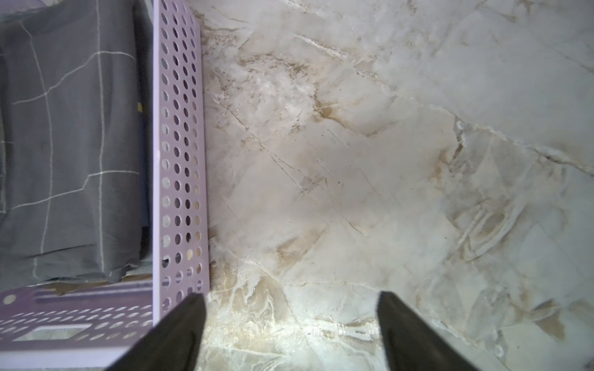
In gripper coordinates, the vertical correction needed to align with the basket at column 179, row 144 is 3.3 cm up.
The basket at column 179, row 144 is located 16.5 cm from the end effector's fingertips.
